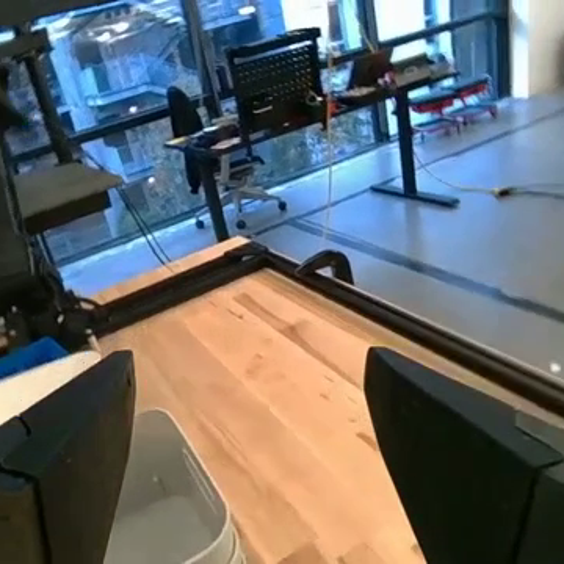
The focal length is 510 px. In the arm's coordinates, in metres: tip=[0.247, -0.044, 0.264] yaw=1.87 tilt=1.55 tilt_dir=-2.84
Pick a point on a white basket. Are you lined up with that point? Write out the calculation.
White basket: at (174, 527)
Spot straight below the gripper: below the image
Gap right in the image ≈ -0.095 m
Gap up in the image ≈ 0.184 m
Image right, in the arm's axes = (cos(yaw), sin(yaw)) = (cos(1.87), sin(1.87)) = (-0.295, 0.956)
Image up, in the arm's axes = (-sin(yaw), cos(yaw)) = (-0.956, -0.295)
Move = gap right × image right + gap up × image up = -0.095 × (-0.295, 0.956) + 0.184 × (-0.956, -0.295) = (-0.148, -0.145) m
Goal = tip + move = (0.247, -0.044) + (-0.148, -0.145) = (0.099, -0.189) m
Distance to move = √((-0.148)² + (-0.145)²) = 0.207 m
Lined up (within 0.02 m)? 0.207 ≥ 0.02, so no
